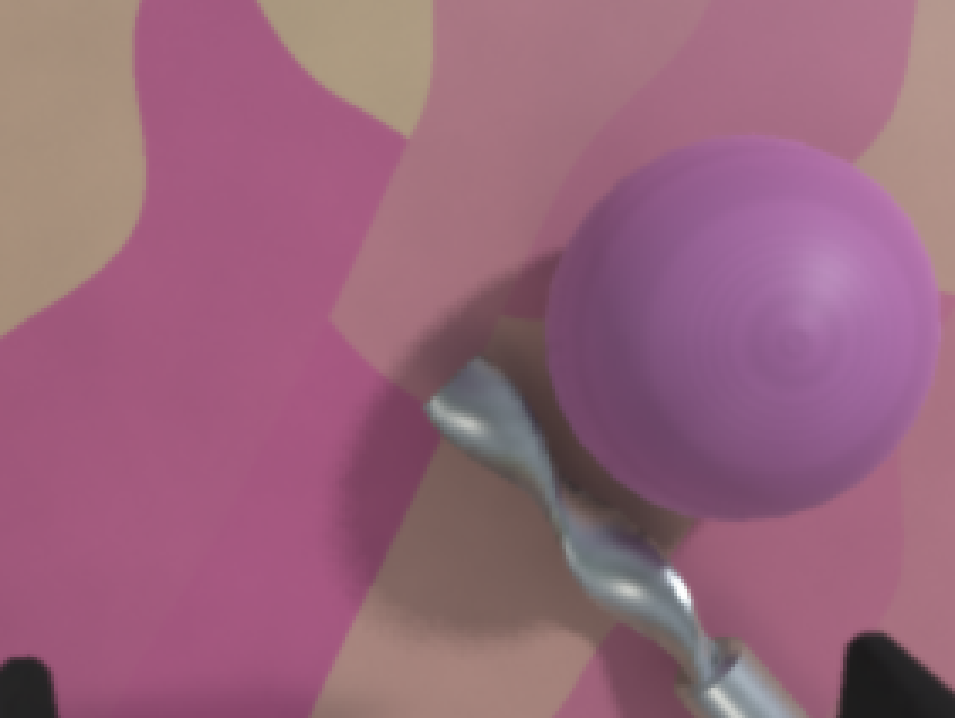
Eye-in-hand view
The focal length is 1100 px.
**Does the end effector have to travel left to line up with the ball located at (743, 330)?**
No.

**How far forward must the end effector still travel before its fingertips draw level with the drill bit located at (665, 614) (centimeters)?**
Roughly 3.0 cm.

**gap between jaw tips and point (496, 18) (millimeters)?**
roughly 80 mm

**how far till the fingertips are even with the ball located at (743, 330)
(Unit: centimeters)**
That'd be 0.7 cm.

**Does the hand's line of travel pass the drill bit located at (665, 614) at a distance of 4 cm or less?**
Yes.

